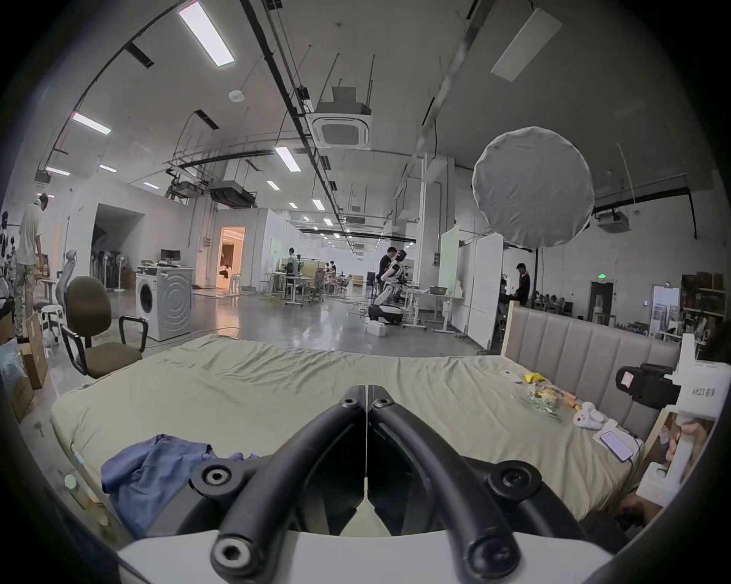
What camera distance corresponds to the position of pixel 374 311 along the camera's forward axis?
12.832 ft

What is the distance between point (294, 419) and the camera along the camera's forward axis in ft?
1.816

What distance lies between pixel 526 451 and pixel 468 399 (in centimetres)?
34.9

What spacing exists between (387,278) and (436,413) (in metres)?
3.507

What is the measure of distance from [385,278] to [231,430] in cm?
379.5

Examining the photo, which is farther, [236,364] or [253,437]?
[236,364]

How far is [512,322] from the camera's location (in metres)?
1.018

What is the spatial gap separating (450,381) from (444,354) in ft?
6.217

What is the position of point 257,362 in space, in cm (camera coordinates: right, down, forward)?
(-50.1, 32.1, 89.1)

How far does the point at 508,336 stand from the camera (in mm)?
1031

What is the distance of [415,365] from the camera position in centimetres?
108.0

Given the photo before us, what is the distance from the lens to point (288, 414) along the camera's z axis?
1.876ft

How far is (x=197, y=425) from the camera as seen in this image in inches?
15.74

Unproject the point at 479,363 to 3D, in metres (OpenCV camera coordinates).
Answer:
(0.673, 0.419, 1.125)

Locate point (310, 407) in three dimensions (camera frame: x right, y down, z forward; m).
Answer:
(-0.184, 0.377, 0.635)

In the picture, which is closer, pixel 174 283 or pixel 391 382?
pixel 391 382

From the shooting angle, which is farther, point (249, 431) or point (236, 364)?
point (236, 364)

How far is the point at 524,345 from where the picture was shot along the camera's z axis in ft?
2.901

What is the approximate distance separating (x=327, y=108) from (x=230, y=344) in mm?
2881

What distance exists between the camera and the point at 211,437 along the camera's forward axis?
0.380 m

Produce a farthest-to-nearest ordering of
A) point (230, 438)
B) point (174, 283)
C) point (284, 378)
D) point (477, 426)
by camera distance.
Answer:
point (174, 283) → point (284, 378) → point (477, 426) → point (230, 438)

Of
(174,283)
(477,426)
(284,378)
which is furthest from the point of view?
(174,283)

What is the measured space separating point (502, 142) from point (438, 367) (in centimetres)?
121.0
